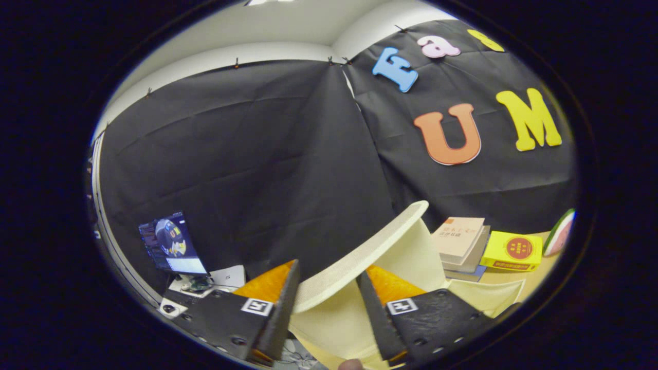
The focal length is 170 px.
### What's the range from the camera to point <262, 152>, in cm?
75.6 centimeters

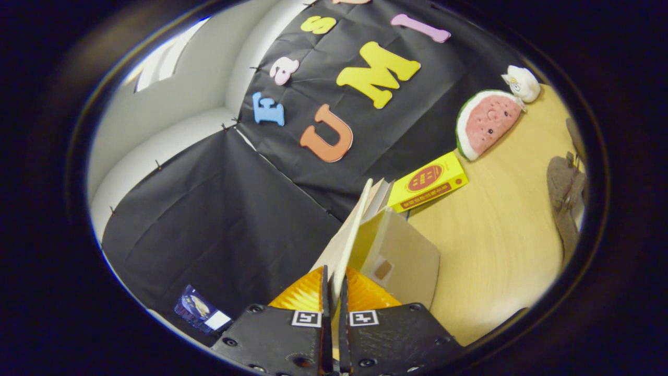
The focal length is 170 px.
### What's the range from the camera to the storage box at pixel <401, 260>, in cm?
19.8 centimeters

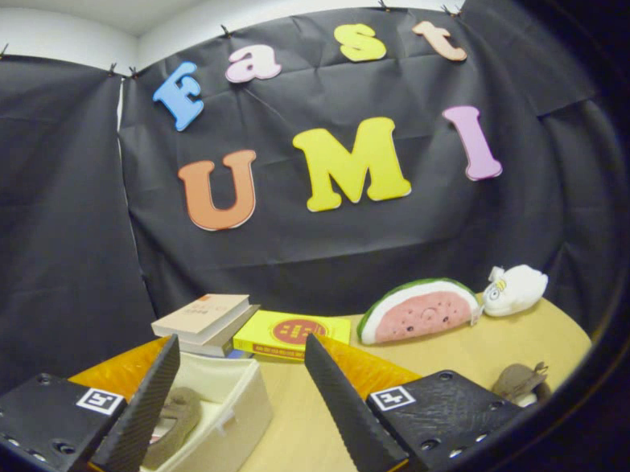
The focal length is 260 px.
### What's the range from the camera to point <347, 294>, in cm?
89.2 centimeters

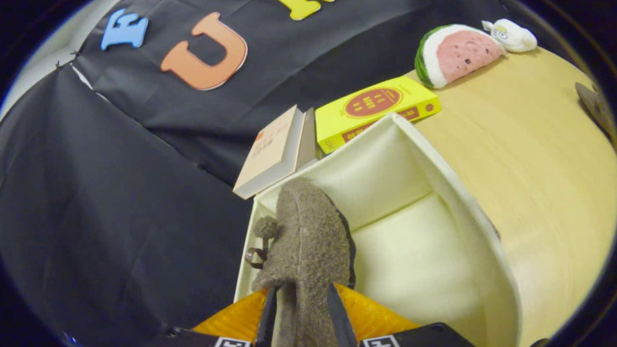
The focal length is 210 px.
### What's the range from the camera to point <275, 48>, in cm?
61.4 centimeters

